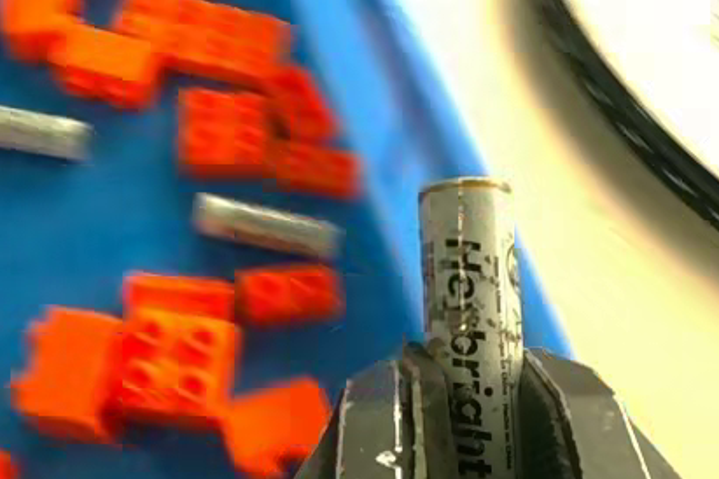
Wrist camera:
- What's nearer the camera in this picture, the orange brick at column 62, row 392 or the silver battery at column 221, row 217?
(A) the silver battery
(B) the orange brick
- B
